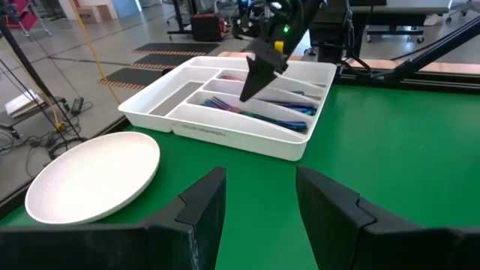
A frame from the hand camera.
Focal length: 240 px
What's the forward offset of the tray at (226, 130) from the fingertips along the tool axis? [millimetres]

approximately 273 millimetres

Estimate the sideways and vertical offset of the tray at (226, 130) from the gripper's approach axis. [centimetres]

left 3.7 centimetres; down 6.8 centimetres

